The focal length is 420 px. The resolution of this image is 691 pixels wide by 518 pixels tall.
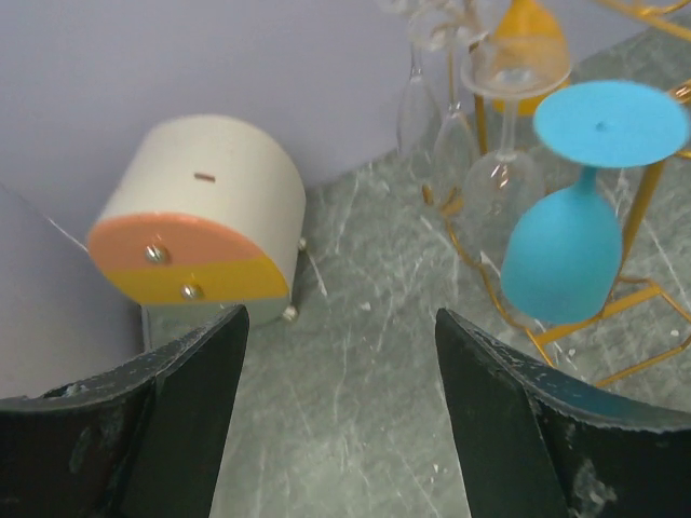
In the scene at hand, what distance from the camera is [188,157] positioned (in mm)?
471

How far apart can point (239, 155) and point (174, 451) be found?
17.12 inches

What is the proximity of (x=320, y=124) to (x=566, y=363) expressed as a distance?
1.586 feet

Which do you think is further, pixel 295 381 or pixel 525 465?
pixel 295 381

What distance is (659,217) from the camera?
1.822ft

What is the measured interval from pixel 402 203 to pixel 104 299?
49.0cm

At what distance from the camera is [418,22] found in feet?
1.117

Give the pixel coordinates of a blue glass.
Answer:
[561, 254]

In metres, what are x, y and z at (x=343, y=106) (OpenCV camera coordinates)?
(-0.001, -0.245, 0.664)

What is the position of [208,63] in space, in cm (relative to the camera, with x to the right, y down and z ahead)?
(-17.5, -25.6, 54.2)

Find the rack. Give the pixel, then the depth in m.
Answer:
(638, 203), 0.307 m

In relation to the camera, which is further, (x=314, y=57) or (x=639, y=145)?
(x=314, y=57)

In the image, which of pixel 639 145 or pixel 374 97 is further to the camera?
pixel 374 97

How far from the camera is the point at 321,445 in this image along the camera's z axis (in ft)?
1.641

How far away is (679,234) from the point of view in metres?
0.535

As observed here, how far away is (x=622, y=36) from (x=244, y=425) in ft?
3.014

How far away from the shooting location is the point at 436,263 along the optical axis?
23.71 inches

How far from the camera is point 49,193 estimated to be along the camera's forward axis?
0.584 metres

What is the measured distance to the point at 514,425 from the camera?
8.6 centimetres
